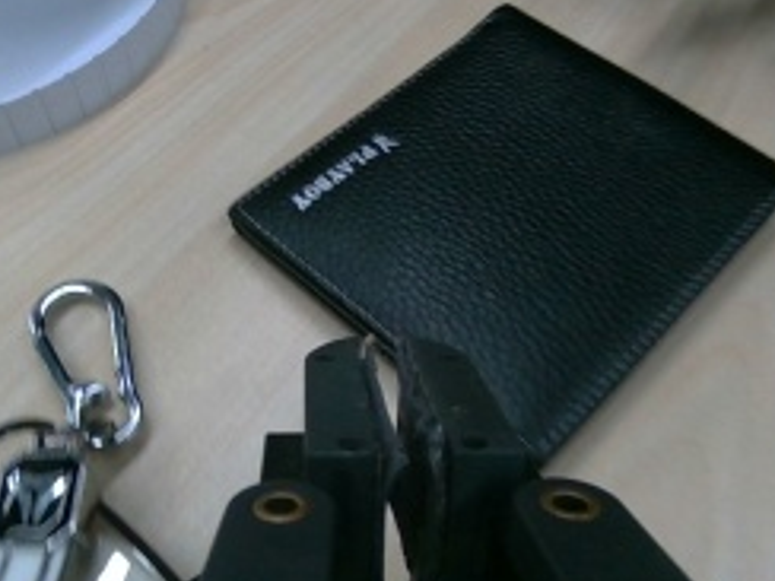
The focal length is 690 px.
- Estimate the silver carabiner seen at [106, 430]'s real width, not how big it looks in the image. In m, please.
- ~0.017 m
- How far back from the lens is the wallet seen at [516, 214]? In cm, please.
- ~16.7 cm
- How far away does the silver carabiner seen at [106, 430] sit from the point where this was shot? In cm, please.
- ~14.7 cm
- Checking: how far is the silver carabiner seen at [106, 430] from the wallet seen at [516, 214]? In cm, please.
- ~10.7 cm
